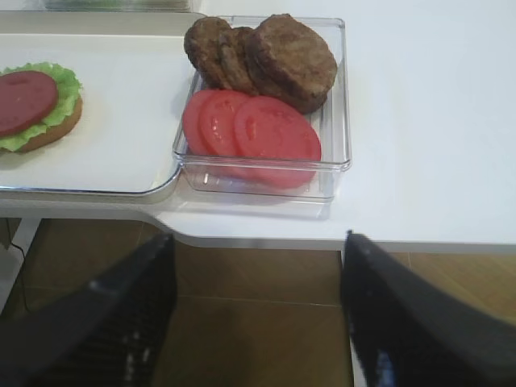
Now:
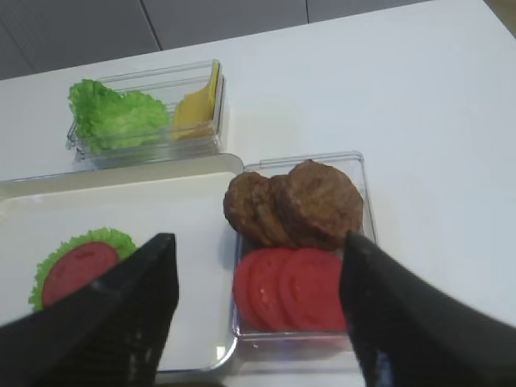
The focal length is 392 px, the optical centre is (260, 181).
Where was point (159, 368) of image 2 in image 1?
[88, 199]
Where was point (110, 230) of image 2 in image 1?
[52, 65]
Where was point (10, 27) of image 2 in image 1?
out of view
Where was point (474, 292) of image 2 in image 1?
[436, 163]
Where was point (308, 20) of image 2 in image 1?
out of view
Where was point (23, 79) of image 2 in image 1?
out of view
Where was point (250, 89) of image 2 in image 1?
out of view
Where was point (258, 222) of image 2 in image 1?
[221, 63]
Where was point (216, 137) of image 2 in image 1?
out of view
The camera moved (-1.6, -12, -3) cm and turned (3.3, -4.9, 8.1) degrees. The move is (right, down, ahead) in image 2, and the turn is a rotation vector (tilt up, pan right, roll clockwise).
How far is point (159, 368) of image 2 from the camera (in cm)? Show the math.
Same point in image 1: (88, 199)
Lens distortion: small
With the camera's turn undone = (88, 199) rotated by (-3.3, 4.9, -8.1) degrees = (131, 242)
Parallax in y = 242 - 368 = -126 px
Pixels from centre = 242 - 181 = 61 px
Depth = (focal length · move down - pixels from centre · move ahead) / parallax = (392 · (-12) - 61 · (-3)) / (-126) = (-4704 - (-183)) / (-126) = -4521 / (-126) = 35.9 cm
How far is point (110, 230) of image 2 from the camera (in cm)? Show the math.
Same point in image 1: (52, 65)
Lens distortion: small
With the camera's turn undone = (52, 65) rotated by (-3.3, 4.9, -8.1) degrees = (84, 120)
Parallax in y = 120 - 230 = -110 px
Pixels from centre = 120 - 181 = -61 px
Depth = (focal length · move down - pixels from centre · move ahead) / parallax = (392 · (-12) - (-61) · (-3)) / (-110) = (-4704 - 183) / (-110) = -4887 / (-110) = 44.4 cm
